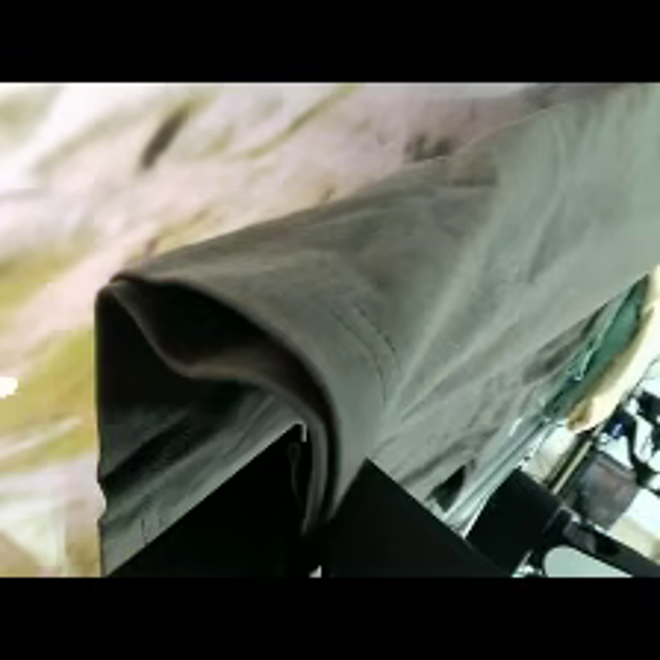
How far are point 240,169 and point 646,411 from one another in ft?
10.152

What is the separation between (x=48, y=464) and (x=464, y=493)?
59.4 centimetres

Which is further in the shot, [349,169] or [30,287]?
[349,169]

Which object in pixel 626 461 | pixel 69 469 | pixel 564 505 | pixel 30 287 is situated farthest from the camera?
pixel 626 461

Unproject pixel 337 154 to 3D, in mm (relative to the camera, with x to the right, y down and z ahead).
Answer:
(10, -67, 254)

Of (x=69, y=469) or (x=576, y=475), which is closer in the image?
(x=69, y=469)

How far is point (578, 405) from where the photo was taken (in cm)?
104.6

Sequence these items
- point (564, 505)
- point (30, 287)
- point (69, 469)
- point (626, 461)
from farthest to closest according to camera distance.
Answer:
point (626, 461) → point (564, 505) → point (69, 469) → point (30, 287)

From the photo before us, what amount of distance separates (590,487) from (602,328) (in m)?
2.409

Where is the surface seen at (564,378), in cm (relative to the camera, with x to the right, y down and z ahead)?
(34.3, 5.0, 95.0)

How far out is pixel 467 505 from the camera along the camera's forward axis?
0.784 meters

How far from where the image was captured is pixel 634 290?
3.088 feet

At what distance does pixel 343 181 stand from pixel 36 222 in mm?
132

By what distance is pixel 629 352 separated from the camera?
98.2cm

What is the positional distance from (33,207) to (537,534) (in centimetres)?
79.1

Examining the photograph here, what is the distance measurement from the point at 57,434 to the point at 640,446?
2.888 metres

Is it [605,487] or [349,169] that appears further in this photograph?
[605,487]

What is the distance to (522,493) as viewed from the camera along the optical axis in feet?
2.823

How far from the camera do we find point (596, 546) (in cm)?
82.6

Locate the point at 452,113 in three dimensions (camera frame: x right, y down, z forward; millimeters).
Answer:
(63, -100, 310)

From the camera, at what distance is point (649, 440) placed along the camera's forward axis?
9.051 ft

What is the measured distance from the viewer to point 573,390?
1049 millimetres

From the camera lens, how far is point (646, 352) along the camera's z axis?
992 mm
